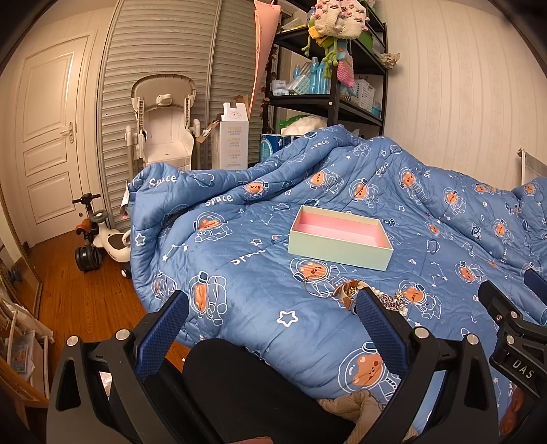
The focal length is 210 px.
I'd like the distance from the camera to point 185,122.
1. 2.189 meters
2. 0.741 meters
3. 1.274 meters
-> 3
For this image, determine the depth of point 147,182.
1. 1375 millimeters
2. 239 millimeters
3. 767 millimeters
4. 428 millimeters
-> 4
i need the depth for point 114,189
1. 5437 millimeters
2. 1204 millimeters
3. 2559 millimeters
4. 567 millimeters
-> 2
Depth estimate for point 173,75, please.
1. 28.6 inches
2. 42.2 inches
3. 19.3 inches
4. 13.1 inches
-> 2
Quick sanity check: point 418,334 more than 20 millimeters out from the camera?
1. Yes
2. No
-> 1
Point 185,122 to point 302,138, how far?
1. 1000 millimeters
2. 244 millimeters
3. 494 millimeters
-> 1
